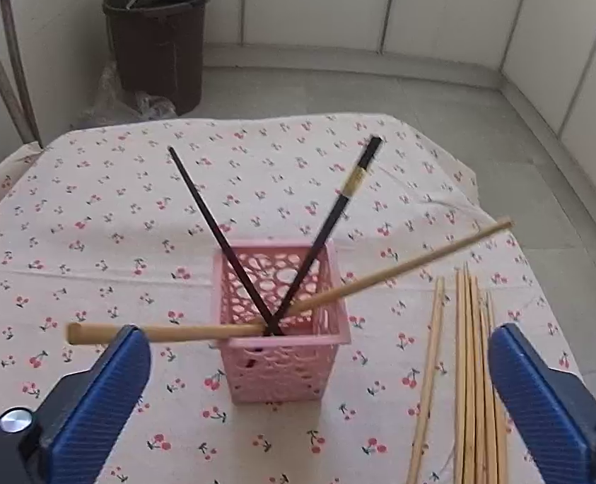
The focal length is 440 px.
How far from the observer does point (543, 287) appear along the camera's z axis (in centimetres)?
72.4

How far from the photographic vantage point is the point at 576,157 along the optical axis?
87.4cm

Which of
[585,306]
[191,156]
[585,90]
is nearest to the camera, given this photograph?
[191,156]

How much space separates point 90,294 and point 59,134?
0.68 metres

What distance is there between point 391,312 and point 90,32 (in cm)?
103.4

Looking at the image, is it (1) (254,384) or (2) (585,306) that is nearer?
(1) (254,384)

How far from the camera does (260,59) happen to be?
1.18 meters

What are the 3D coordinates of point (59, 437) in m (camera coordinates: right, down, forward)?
(-0.045, 0.037, 0.066)

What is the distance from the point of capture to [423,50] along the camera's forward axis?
1.16m

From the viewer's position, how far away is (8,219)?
1.343ft

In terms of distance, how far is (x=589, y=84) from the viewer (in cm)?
78.6

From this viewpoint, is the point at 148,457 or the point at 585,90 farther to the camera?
the point at 585,90

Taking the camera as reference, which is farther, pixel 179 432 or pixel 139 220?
pixel 139 220

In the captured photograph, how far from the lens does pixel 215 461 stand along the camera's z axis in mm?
272

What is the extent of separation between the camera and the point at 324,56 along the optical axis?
3.876 ft

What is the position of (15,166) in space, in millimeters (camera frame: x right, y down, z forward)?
(-374, -92, 481)

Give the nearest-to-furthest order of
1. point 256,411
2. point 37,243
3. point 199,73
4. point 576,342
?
point 256,411, point 37,243, point 576,342, point 199,73

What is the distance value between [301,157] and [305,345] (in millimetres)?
304

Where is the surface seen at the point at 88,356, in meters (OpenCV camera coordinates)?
(-0.170, 0.094, 0.316)

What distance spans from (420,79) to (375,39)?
20.3 centimetres

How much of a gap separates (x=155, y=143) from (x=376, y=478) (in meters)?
0.43

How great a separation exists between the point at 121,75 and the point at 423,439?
0.98m

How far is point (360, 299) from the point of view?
1.230ft
